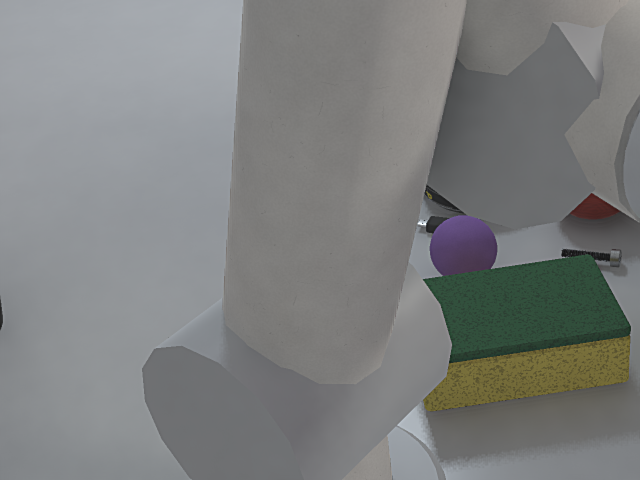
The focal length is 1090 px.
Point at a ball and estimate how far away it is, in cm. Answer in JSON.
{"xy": [463, 246], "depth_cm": 67.2}
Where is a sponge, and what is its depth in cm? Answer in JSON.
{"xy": [529, 332], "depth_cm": 58.7}
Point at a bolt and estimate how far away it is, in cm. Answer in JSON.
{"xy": [598, 256], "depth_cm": 69.4}
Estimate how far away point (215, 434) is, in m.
0.443
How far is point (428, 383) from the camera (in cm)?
47.4
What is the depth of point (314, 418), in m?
0.416
